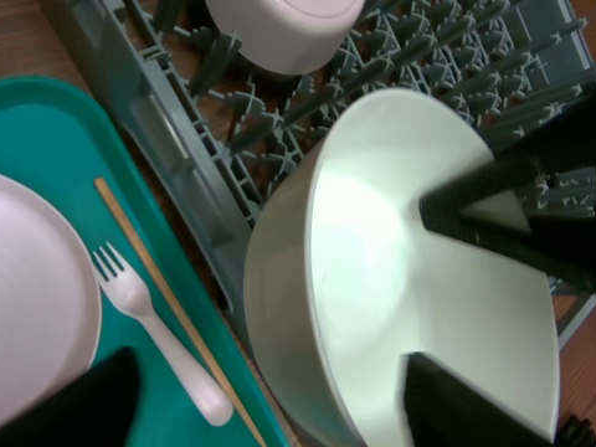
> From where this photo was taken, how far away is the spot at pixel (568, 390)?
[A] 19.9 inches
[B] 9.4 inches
A
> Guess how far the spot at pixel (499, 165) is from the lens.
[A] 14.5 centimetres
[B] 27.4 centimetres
A
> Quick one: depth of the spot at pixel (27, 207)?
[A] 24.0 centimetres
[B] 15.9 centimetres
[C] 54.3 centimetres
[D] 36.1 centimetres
A
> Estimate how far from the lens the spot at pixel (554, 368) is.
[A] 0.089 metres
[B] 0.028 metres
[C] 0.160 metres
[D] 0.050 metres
C
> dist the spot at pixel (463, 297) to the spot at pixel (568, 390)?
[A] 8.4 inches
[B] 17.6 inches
B
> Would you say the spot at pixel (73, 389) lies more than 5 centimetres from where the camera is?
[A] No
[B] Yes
B
